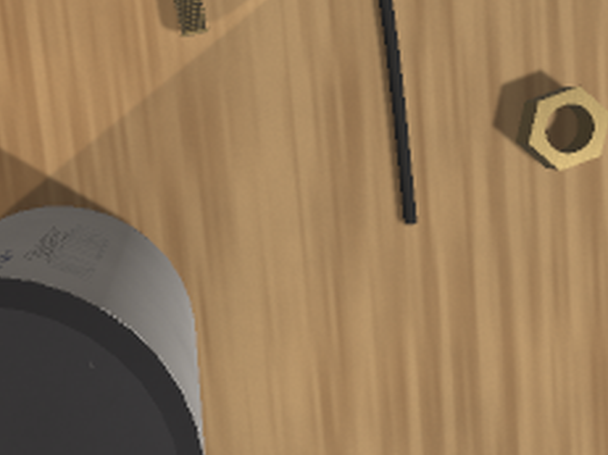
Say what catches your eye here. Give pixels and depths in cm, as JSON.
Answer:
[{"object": "nut", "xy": [585, 132], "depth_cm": 26.2}, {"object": "can", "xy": [6, 451], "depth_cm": 14.8}]

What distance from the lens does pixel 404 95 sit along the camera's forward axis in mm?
257

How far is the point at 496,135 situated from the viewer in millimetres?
265

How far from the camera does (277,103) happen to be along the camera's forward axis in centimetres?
25.5

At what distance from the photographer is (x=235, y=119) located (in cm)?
25.5

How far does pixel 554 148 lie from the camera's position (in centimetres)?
26.7

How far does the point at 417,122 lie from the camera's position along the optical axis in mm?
261

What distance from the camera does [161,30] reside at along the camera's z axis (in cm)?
24.9
